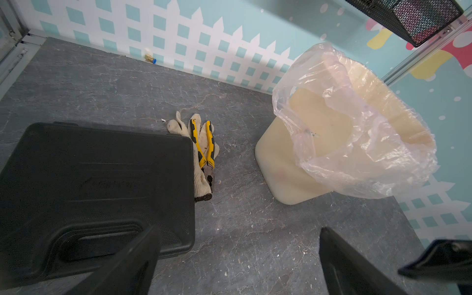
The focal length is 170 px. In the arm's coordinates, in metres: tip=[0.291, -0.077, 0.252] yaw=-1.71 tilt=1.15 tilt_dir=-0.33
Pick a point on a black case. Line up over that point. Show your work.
Black case: pixel (91, 184)
Spot straight below the gripper: (181, 261)
Offset right in the image ≈ -0.143 m
Offset up in the image ≈ 0.074 m
Image right, in the arm's axes = (cos(yaw), sin(yaw)) = (cos(-1.71), sin(-1.71)) = (-0.139, -0.990)
Image up, in the arm's axes = (-sin(yaw), cos(yaw)) = (0.990, -0.139)
Move = offset right × image right + offset up × image up = -0.143 × (-0.139, -0.990) + 0.074 × (0.990, -0.139) = (0.093, 0.131) m
Goal = tip + move = (0.291, -0.077) + (0.093, 0.131) = (0.384, 0.054) m
Length of the move = √(0.093² + 0.131²) = 0.161 m
Lined up before moving (within 0.02 m)? 0.161 ≥ 0.02, so no
